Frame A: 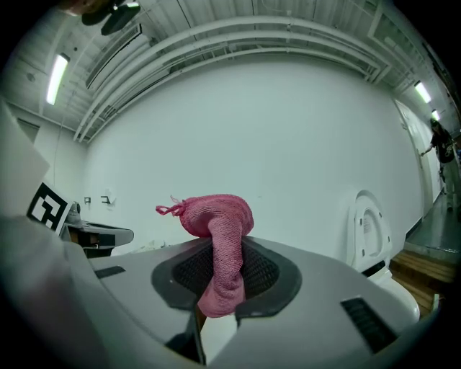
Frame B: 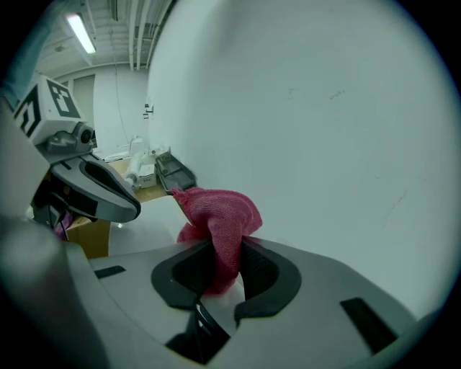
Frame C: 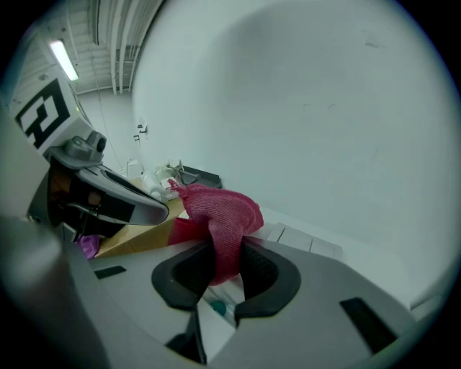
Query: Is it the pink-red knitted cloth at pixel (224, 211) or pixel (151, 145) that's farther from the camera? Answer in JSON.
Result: {"result": "pixel (151, 145)"}
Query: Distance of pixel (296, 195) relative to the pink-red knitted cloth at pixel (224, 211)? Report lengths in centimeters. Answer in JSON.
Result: {"result_cm": 20.7}
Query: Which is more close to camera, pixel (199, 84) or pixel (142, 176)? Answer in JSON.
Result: {"result": "pixel (199, 84)"}
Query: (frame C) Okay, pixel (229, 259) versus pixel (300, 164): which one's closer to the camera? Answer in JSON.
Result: {"result": "pixel (229, 259)"}
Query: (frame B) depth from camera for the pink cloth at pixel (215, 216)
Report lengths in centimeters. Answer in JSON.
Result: {"result_cm": 9.5}
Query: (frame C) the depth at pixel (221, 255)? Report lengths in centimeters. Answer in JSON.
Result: {"result_cm": 8.2}
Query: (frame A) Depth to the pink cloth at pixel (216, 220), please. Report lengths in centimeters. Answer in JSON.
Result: {"result_cm": 9.3}
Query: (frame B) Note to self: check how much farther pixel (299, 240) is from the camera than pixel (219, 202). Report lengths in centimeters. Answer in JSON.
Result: {"result_cm": 2.2}
